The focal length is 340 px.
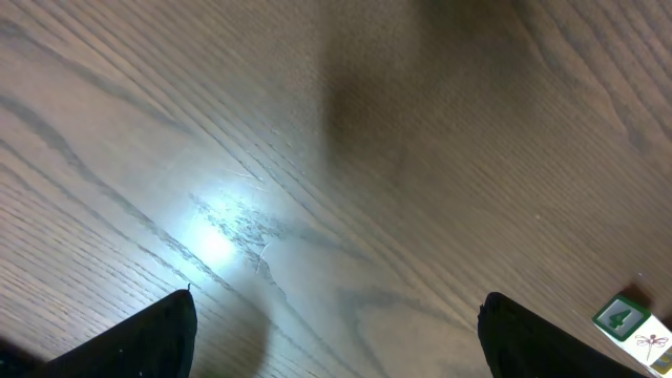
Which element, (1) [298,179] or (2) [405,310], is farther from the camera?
(2) [405,310]

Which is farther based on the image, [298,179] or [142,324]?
[298,179]

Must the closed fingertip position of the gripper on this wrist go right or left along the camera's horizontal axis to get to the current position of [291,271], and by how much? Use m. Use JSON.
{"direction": "left", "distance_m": 0.033}

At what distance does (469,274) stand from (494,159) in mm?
87

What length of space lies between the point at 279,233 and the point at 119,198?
0.109 m

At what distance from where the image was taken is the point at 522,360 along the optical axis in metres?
0.075

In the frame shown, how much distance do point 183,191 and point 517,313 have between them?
0.691 feet

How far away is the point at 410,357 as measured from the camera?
0.863ft

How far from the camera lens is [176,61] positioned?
0.213 meters

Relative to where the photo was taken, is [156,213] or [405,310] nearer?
[156,213]

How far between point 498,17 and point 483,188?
0.373 feet

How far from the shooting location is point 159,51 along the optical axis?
211 millimetres

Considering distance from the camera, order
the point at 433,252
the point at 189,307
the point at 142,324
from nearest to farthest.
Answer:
the point at 142,324
the point at 189,307
the point at 433,252

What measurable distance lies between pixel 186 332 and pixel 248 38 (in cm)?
18.2

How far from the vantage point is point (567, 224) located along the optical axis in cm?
25.1

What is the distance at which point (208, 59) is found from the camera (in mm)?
214

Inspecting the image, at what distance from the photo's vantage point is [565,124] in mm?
237

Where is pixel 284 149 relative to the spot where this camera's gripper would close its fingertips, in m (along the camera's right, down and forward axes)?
(-0.036, -0.060, 0.132)

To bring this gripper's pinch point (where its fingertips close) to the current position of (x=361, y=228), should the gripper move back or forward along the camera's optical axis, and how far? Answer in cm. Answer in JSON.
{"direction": "forward", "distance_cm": 14.6}

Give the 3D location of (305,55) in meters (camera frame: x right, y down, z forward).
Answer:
(-0.022, -0.086, 0.218)

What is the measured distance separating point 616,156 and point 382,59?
18.5 cm

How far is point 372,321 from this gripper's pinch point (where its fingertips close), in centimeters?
17.5

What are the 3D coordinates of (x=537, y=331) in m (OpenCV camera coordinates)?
(0.041, 0.030, 0.071)

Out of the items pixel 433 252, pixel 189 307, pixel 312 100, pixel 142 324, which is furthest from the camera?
pixel 433 252

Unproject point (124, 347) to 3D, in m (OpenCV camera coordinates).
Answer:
(-0.041, 0.030, 0.065)

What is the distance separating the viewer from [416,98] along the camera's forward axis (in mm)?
227

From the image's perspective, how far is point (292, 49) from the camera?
0.710ft
